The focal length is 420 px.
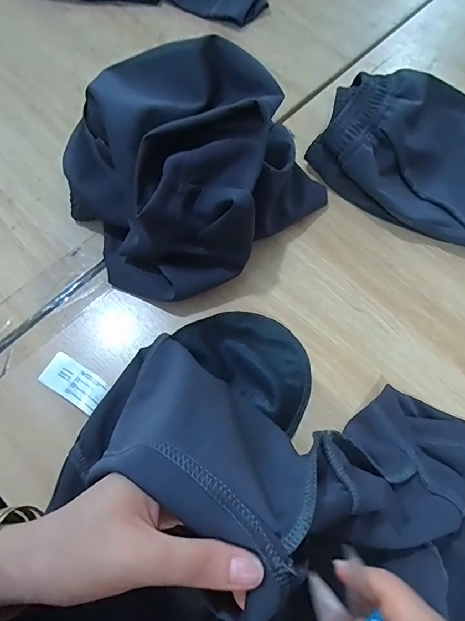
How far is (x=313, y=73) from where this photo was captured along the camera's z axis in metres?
0.51

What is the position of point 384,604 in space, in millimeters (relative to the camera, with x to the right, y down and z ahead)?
(65, 125, 177)

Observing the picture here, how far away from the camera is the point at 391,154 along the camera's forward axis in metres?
0.41

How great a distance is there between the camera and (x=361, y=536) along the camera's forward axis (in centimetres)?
26.4

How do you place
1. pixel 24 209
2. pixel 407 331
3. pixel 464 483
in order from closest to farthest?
pixel 464 483 → pixel 407 331 → pixel 24 209

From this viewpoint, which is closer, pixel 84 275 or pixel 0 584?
pixel 0 584

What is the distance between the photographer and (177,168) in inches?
13.37

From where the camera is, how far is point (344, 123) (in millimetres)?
402

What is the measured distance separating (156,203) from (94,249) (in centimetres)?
11.3

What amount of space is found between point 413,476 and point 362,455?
61 millimetres

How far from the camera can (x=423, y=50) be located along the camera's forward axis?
529 millimetres

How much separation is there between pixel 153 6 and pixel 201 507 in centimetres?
61.4

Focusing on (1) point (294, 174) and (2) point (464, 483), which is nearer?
(2) point (464, 483)

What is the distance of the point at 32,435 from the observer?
0.35m

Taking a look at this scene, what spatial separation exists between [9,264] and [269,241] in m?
0.26

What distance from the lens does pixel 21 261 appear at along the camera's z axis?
413 mm

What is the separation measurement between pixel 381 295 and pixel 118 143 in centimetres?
27.9

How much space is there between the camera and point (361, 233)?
0.43 meters

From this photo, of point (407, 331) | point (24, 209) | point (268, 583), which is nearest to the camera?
point (268, 583)

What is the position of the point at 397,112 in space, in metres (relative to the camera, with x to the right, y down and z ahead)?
(0.161, -0.193, 0.407)

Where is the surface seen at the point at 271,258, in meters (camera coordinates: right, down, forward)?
(0.039, -0.052, 0.420)

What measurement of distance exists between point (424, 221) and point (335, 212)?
86 millimetres

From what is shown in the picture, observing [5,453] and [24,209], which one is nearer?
[5,453]
